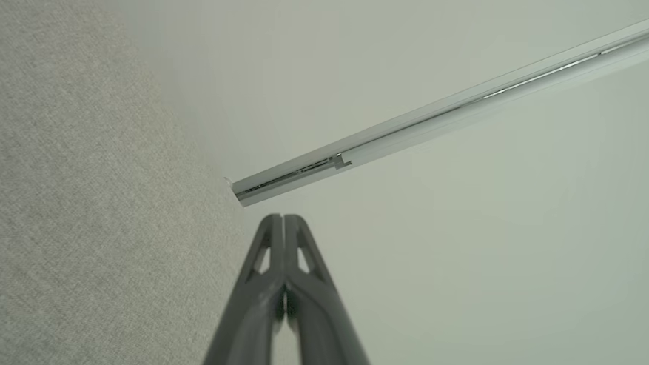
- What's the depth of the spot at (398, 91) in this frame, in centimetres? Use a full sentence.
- The estimated depth of the spot at (398, 91) from the camera is 72.4 centimetres.
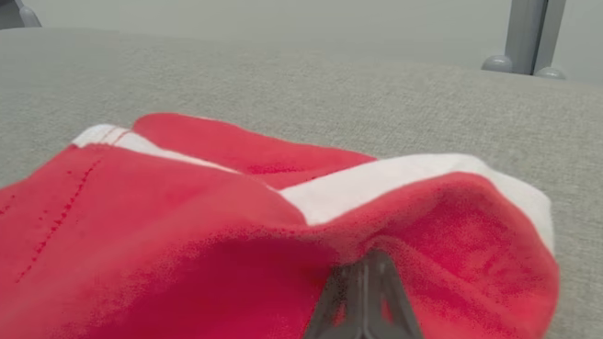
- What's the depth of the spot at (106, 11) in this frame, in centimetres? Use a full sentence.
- The estimated depth of the spot at (106, 11) from the camera is 92.1 centimetres.
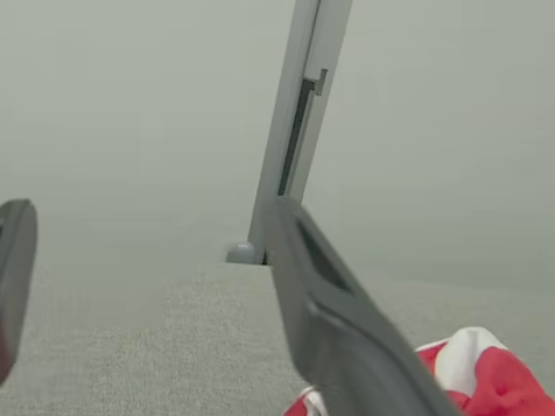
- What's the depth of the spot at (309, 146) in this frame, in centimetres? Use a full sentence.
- The estimated depth of the spot at (309, 146) from the camera is 80.4 centimetres.
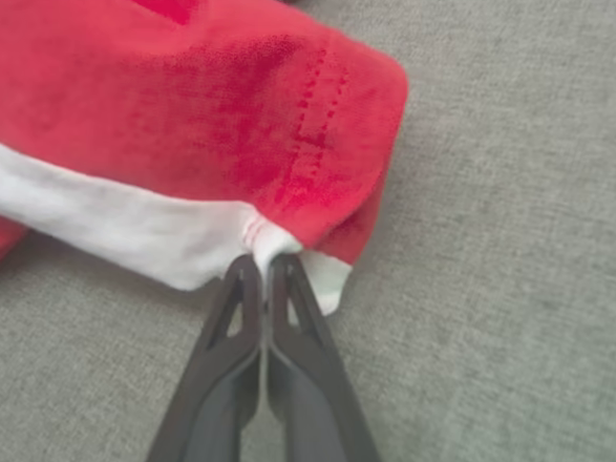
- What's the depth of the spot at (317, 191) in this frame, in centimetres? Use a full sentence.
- The estimated depth of the spot at (317, 191) from the camera is 10.5 centimetres.
